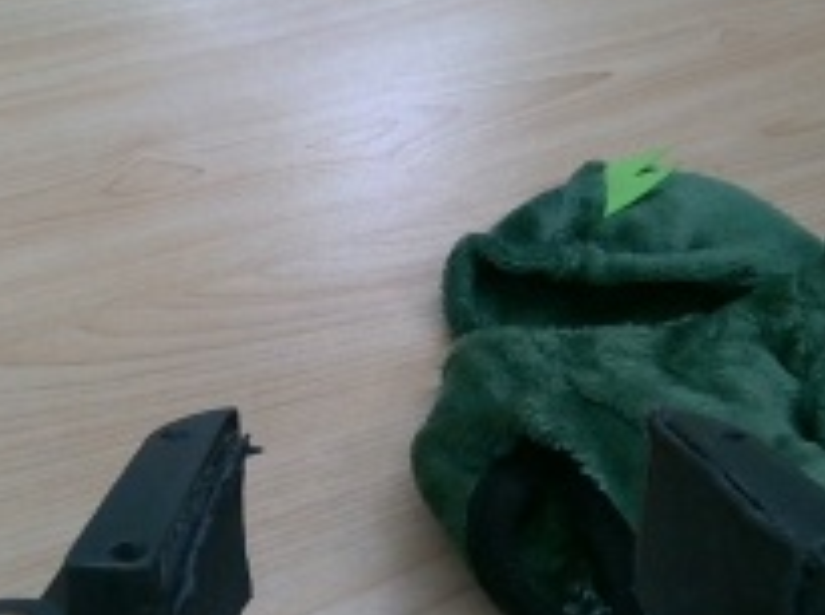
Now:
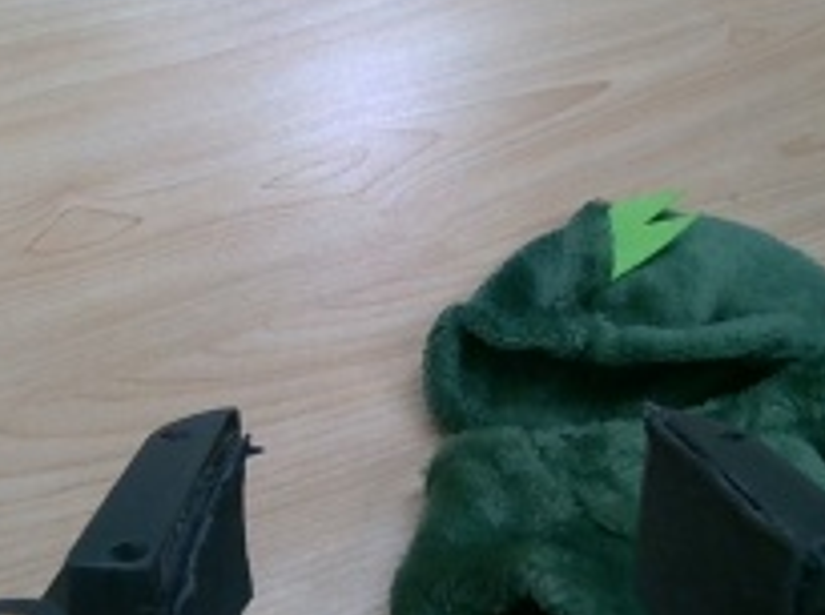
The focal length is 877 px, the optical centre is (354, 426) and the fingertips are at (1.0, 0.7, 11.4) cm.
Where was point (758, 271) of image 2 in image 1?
[730, 214]
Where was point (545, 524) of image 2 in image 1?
[541, 397]
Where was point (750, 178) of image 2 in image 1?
[734, 154]
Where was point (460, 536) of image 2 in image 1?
[470, 407]
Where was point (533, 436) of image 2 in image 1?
[533, 335]
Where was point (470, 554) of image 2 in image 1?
[478, 414]
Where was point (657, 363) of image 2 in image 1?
[640, 282]
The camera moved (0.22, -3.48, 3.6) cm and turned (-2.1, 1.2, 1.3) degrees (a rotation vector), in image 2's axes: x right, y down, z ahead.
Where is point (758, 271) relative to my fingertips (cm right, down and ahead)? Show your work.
Same point in image 1: (730, 214)
Lens distortion: small
With the camera's turn undone = (730, 214) rotated by (2.1, -1.2, -1.3) degrees = (707, 173)
Disparity in y = 173 - 271 = -98 px
Pixels from centre = 173 - 426 = -253 px
Depth = (focal length * move down - pixels from centre * move ahead) / disparity = (877 * (-3.48) - (-253) * 3.6) / (-98) = (-3051.96 - (-910.8)) / (-98) = -2141.16 / (-98) = 21.8 cm
Right of the camera = (x - centre x) * depth / focal length = (758 - 354) * 21.8 / 877 = 10.0 cm
Down from the camera = (y - centre y) * depth / focal length = (271 - 426) * 21.8 / 877 = -3.9 cm
From the fingertips = (right, down, depth) - fingertips = (10.0, -3.9, 21.8) - (1.0, 0.7, 11.4) = (9.0, -4.6, 10.4) cm
Between the fingers? no
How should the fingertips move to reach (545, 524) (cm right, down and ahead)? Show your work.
Same point in image 1: (541, 397)
Lens distortion: small
With the camera's turn undone = (541, 397) rotated by (2.1, -1.2, -1.3) degrees = (521, 361)
Disparity in y = 361 - 524 = -163 px
Pixels from centre = 361 - 426 = -65 px
Depth = (focal length * move down - pixels from centre * move ahead) / disparity = (877 * (-3.48) - (-65) * 3.6) / (-163) = (-3051.96 - (-234)) / (-163) = -2817.96 / (-163) = 17.3 cm
Right of the camera = (x - centre x) * depth / focal length = (545 - 354) * 17.3 / 877 = 3.8 cm
Down from the camera = (y - centre y) * depth / focal length = (524 - 426) * 17.3 / 877 = 1.9 cm
From the fingertips = (right, down, depth) - fingertips = (3.8, 1.9, 17.3) - (1.0, 0.7, 11.4) = (2.8, 1.2, 5.9) cm
Between the fingers? no
